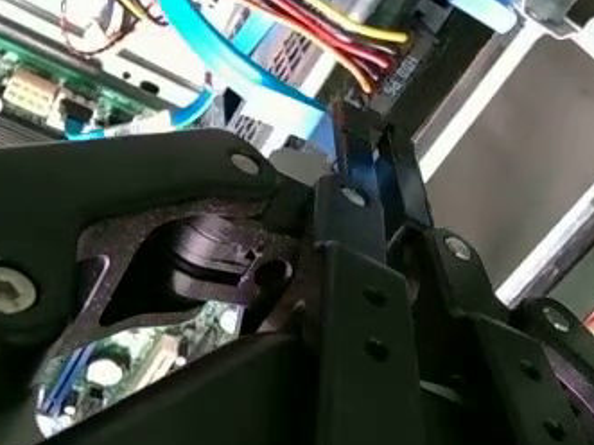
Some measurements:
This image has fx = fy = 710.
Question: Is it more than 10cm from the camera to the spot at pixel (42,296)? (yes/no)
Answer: No

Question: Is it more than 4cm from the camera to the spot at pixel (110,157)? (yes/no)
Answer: Yes

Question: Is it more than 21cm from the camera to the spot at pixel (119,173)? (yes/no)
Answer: No

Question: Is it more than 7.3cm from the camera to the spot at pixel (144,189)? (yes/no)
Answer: Yes

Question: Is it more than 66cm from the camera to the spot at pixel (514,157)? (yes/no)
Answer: No

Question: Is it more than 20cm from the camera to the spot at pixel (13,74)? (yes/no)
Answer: Yes

